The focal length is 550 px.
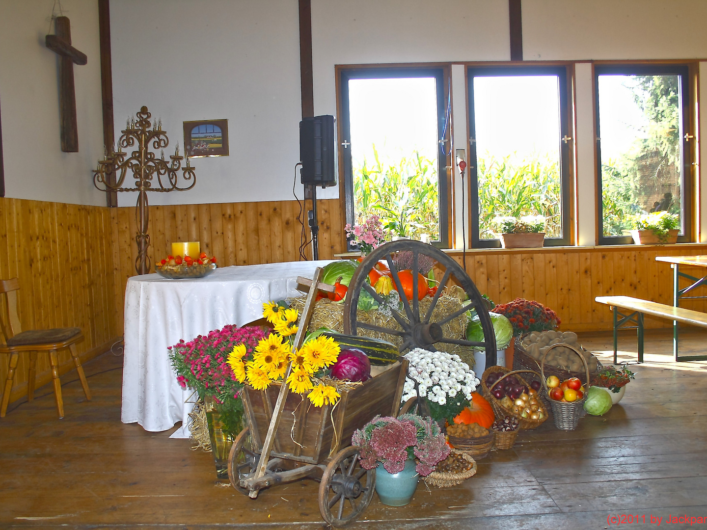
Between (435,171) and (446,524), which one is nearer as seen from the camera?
(446,524)

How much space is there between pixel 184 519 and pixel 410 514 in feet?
2.64

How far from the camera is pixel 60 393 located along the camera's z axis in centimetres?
309

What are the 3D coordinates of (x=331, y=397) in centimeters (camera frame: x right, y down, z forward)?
(-7, 42, 175)

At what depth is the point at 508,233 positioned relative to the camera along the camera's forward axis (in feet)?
17.4

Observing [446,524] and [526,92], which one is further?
[526,92]

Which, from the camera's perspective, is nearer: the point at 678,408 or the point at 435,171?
the point at 678,408

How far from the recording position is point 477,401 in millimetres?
2631

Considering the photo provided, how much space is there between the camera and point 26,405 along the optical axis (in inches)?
131

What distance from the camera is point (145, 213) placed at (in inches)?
184

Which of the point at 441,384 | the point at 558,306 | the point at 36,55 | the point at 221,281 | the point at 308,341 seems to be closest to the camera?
the point at 308,341

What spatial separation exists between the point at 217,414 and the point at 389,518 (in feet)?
2.61

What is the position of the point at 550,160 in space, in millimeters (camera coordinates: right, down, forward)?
(1953, -1040, 5489)

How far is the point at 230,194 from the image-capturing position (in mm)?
5218

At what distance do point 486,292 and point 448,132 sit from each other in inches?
62.3

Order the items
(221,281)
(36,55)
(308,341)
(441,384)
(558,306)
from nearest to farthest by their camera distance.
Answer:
(308,341) → (441,384) → (221,281) → (36,55) → (558,306)

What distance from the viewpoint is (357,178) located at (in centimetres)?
536

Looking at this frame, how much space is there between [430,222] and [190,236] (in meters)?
2.34

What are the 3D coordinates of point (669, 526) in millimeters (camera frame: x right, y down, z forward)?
(1047, 868, 1844)

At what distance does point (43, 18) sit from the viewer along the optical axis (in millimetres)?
4067

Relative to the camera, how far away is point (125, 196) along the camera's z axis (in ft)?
17.0

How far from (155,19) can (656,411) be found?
5.13 m

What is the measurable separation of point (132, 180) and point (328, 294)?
312 centimetres
